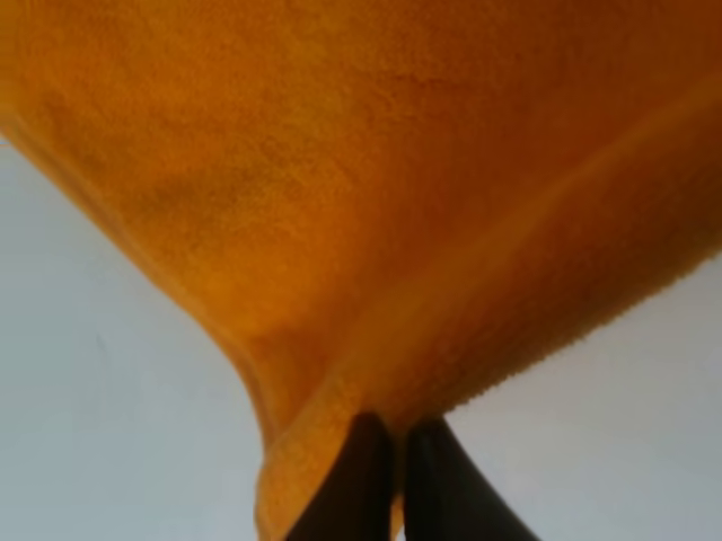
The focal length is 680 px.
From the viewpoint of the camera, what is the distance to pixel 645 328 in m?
0.17

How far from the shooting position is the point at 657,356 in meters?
0.17

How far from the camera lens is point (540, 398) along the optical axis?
0.600 ft

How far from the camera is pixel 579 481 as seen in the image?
0.18m

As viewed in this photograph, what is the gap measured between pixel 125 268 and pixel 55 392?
5.0 centimetres

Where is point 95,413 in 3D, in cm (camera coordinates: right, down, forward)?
(-8.5, 4.7, 22.3)

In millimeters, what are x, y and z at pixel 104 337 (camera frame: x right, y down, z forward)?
(-81, 22, 219)

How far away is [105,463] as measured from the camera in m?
0.22

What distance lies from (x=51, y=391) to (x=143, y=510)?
49 millimetres

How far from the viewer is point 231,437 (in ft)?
0.69

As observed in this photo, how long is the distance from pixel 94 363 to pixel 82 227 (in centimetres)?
4.4

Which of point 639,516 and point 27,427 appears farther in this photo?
point 27,427

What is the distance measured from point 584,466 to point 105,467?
14.9 centimetres

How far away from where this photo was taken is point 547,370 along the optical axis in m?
0.18

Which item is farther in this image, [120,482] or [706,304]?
[120,482]

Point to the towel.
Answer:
[371,170]

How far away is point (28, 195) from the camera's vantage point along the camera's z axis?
0.725 ft

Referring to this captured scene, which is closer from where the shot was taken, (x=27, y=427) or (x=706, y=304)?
(x=706, y=304)
